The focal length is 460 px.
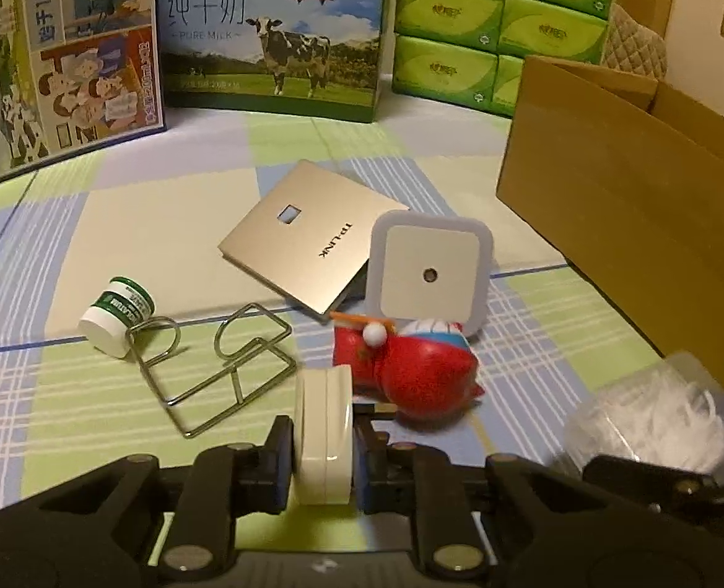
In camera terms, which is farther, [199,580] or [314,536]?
[314,536]

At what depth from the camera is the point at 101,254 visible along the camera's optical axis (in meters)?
0.274

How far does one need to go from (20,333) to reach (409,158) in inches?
13.78

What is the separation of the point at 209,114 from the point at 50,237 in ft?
0.810

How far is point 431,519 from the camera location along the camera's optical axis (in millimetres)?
71

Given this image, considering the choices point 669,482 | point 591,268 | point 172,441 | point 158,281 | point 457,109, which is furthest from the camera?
point 457,109

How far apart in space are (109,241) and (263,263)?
0.395 ft

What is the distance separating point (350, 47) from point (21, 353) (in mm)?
396

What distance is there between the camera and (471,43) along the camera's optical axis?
0.496 meters

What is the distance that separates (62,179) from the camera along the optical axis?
0.345 meters

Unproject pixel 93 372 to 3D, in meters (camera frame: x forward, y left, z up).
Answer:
(0.206, 0.137, -0.040)

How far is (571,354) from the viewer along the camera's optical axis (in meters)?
0.251

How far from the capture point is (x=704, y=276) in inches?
8.41

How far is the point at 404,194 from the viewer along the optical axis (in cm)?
36.4

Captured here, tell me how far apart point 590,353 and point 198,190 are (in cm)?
30.4

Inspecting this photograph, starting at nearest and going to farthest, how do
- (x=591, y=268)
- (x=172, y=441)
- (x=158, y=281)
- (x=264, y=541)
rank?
(x=264, y=541)
(x=172, y=441)
(x=158, y=281)
(x=591, y=268)

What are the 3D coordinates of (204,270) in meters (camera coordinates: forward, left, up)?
(0.272, 0.097, 0.015)

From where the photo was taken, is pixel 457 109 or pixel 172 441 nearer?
pixel 172 441

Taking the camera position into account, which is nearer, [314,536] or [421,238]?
[314,536]

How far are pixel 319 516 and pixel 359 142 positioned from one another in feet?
1.162

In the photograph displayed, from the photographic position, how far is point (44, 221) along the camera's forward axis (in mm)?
297

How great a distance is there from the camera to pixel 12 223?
0.952 feet

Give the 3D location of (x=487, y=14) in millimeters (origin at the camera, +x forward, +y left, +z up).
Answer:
(465, -156, 333)
